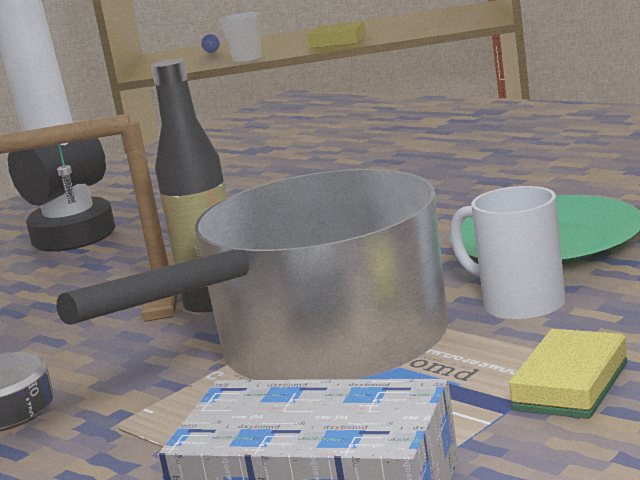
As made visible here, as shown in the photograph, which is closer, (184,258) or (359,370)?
(359,370)

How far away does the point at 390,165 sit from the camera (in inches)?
59.93

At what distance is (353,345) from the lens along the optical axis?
3.140 feet

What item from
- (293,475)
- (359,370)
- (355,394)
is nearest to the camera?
(293,475)

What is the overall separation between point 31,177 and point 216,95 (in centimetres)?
192.5

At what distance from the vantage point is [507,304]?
3.383ft

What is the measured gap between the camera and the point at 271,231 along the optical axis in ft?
3.662

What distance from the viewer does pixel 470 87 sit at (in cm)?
326.0

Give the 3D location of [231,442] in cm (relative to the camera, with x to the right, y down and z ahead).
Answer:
(-5.5, 12.6, 77.1)

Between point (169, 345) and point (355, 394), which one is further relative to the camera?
point (169, 345)

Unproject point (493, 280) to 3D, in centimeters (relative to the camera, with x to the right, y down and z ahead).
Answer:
(14.5, 3.4, 103.2)

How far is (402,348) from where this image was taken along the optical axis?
3.200 ft

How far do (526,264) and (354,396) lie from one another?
26.9 centimetres

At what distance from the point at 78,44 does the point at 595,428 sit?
2619 millimetres

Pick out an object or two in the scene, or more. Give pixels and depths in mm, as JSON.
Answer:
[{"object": "sponge", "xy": [569, 373], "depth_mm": 867}, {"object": "box", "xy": [316, 431], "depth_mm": 767}]

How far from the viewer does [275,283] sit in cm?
94.3

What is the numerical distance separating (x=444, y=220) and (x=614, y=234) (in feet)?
0.665

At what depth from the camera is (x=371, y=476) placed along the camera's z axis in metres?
0.731
